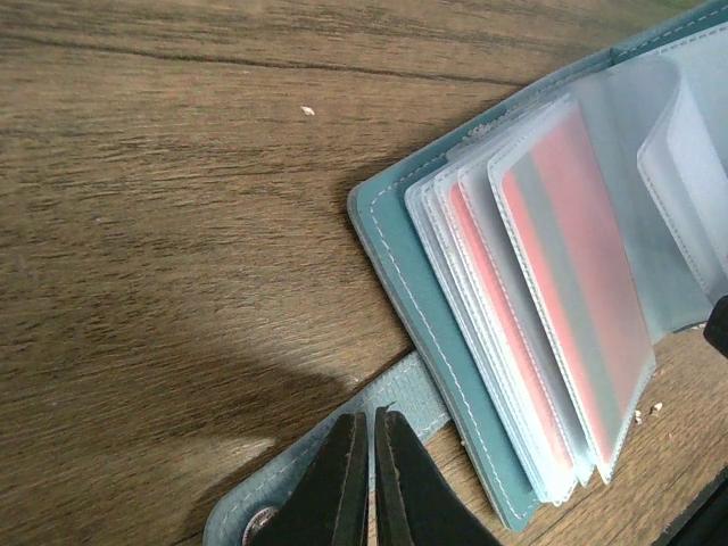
Question: Tell me which of the surface at <135, 209> and the surface at <570, 299> is more distant from the lens. Answer in a sentence.
Answer: Of the surface at <135, 209> and the surface at <570, 299>, the one farther from the camera is the surface at <570, 299>.

Question: What distance separates the surface at <375, 108> from the surface at <552, 449>? Answer in a sentence.
Answer: The surface at <552, 449> lies at a distance from the surface at <375, 108> of about 0.096 m.

Question: please estimate depth for the surface at <380, 429>
Answer in a sentence.
Answer: In camera coordinates, the surface at <380, 429> has a depth of 0.084 m.

Question: Work out how far the surface at <247, 458> is from the camera's viewpoint. Answer in a sentence.
Answer: The depth of the surface at <247, 458> is 0.087 m.

Question: The surface at <375, 108> — depth? Answer in a sentence.
Answer: Along the camera's viewing axis, the surface at <375, 108> is 0.102 m out.

Question: Need depth of the surface at <451, 271> from the camera. Answer in a sentence.
Answer: The z-distance from the camera to the surface at <451, 271> is 0.099 m.

